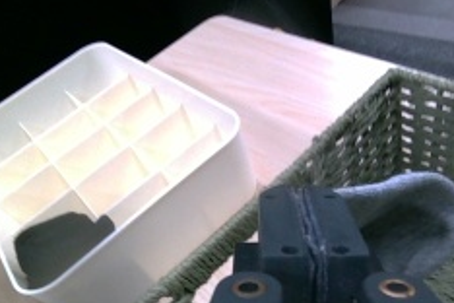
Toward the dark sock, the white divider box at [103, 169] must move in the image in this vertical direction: down.
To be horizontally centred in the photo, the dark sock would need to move right.
